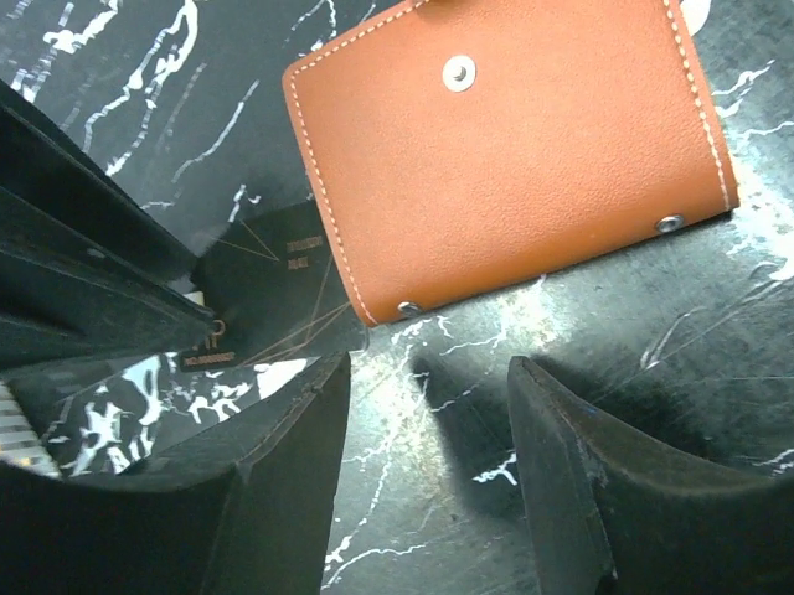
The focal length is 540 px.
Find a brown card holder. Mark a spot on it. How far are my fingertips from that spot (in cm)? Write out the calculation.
Where the fingertips would meet: pixel (426, 366), depth ≈ 14.9 cm
Brown card holder: pixel (509, 133), depth ≈ 13.5 cm
Forward = object depth - fingertip depth = 13.5 - 14.9 = -1.4 cm
Right of the fingertips ≈ 2.1 cm
Down from the fingertips ≈ -6.0 cm
Total distance = √(forward² + right² + down²) = √((-1.4)² + 2.1² + (-6.0)²) = 6.5 cm
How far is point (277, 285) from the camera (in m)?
0.189
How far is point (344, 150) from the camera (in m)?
0.153
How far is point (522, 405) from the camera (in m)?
0.127
